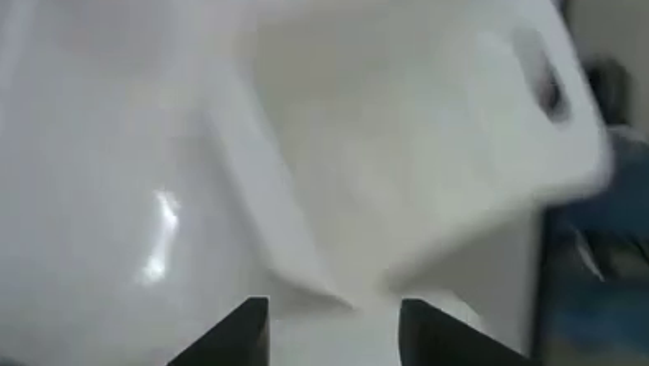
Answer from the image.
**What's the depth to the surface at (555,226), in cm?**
41.0

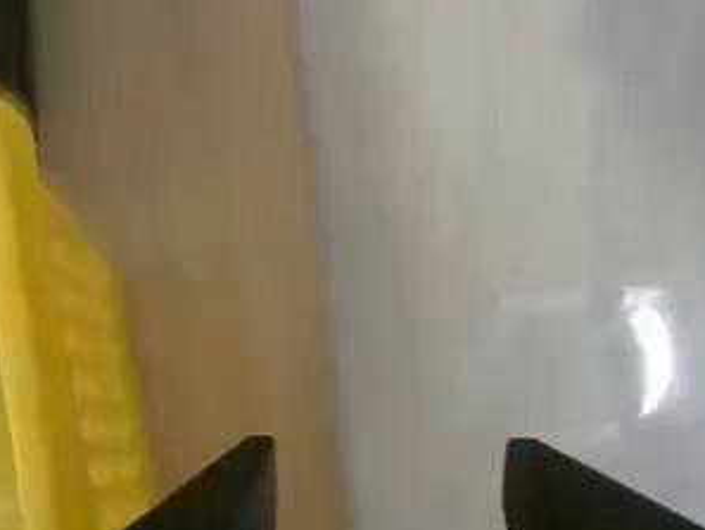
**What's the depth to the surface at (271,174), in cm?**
16.6

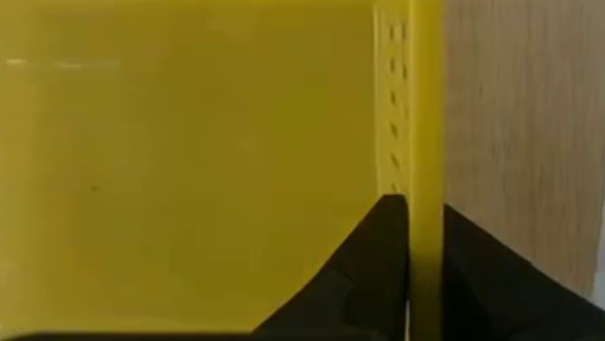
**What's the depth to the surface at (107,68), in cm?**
17.0

